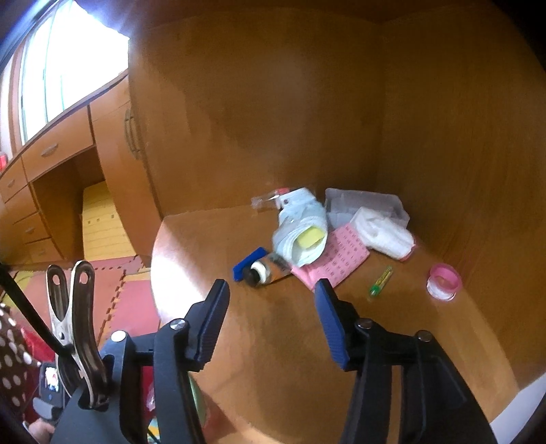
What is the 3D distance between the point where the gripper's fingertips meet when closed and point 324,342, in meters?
0.069

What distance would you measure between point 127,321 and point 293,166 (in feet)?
2.670

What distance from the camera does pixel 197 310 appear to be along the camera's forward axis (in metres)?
0.087

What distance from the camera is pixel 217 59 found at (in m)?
0.208

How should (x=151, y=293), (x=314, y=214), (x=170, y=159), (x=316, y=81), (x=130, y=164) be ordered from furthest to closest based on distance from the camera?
(x=151, y=293) > (x=130, y=164) > (x=170, y=159) > (x=316, y=81) > (x=314, y=214)

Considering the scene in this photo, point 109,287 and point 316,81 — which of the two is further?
point 109,287

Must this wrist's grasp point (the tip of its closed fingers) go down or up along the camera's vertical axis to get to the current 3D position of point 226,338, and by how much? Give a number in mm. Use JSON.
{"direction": "down", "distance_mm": 54}

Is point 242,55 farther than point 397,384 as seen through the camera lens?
Yes

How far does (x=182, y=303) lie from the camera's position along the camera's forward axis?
7.30 inches

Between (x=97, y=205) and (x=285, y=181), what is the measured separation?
4.030 feet

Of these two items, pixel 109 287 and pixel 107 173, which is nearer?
pixel 107 173

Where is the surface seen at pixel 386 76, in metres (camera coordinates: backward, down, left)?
(-0.229, -0.243, -0.180)

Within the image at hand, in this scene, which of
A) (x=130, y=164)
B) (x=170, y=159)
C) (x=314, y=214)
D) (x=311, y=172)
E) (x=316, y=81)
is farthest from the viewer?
(x=130, y=164)

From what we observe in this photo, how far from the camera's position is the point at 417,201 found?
24.3 centimetres

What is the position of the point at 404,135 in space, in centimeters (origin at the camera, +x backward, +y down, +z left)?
(-24.0, -13.8, -19.2)

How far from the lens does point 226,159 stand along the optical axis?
11.56 inches

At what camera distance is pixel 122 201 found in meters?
0.640

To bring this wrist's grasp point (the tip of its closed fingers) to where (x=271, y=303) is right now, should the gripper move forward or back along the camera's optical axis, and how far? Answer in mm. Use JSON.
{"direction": "forward", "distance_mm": 55}

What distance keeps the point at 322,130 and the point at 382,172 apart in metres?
0.129

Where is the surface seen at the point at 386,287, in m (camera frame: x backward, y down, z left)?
(-0.185, 0.058, -0.114)

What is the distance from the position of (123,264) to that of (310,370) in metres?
1.111

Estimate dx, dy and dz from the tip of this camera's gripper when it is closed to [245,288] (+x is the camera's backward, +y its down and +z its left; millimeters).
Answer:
(-72, 21, 28)

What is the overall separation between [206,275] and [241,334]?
0.273ft

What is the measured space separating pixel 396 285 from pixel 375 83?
0.976 ft

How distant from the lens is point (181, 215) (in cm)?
32.8

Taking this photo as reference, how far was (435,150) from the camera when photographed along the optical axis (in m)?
0.188

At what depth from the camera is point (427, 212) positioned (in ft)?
0.737
